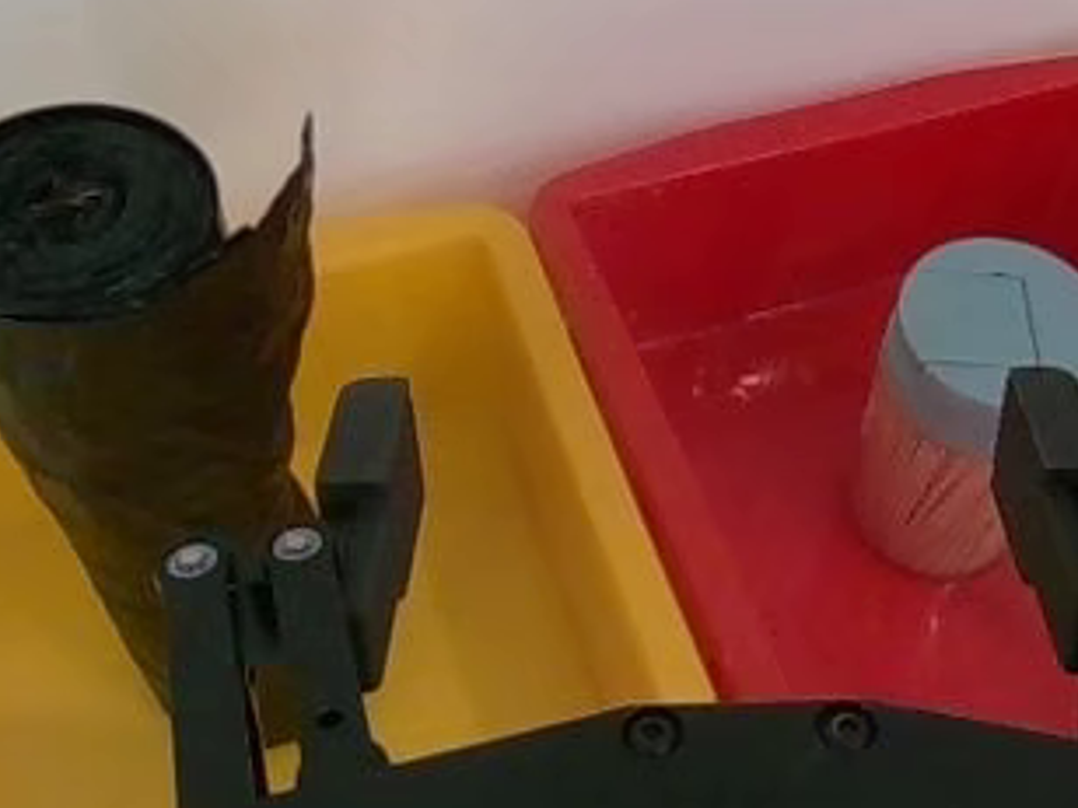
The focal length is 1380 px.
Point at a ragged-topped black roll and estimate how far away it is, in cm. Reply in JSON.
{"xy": [113, 344], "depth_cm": 20.2}
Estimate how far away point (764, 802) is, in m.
0.11
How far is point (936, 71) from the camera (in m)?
0.41
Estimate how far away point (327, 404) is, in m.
0.36
